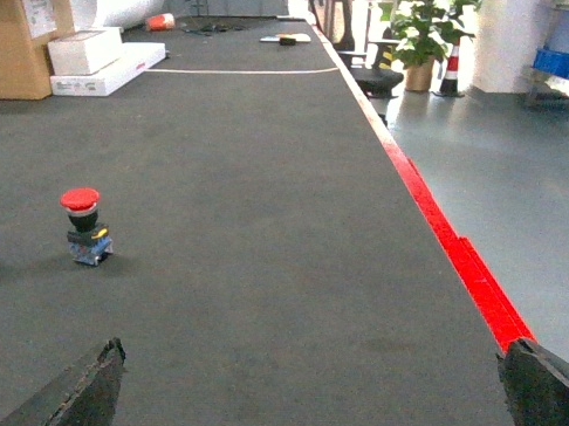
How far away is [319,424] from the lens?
0.331 m

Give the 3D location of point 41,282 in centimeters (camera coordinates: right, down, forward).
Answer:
(-25.0, 7.2, 46.9)

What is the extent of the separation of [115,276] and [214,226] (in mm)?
150

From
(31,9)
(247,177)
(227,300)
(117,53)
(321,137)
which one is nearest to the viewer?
(227,300)

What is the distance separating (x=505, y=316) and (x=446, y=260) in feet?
0.333

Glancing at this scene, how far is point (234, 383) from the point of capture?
36.2 cm

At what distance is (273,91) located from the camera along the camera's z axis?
1225mm

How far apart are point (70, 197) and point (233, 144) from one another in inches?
17.26

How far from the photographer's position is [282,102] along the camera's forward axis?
1.143 m

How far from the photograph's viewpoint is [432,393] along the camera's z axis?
0.360 metres

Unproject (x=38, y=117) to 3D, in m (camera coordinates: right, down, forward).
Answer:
(-0.530, -0.205, 1.003)

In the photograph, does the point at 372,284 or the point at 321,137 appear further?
the point at 321,137

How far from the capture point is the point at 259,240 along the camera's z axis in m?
0.567

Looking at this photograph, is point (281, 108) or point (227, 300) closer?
point (227, 300)

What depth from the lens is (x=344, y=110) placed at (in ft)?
3.573

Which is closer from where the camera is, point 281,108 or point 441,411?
point 441,411

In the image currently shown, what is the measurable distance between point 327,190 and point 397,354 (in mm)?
353

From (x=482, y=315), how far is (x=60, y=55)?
1.100 meters

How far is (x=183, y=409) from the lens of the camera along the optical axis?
338 millimetres

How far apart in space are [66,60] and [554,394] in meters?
1.260

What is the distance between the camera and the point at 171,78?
1358mm

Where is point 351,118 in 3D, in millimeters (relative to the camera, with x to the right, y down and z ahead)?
(143, -202, 1036)

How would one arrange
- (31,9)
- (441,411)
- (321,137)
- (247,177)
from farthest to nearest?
(31,9), (321,137), (247,177), (441,411)
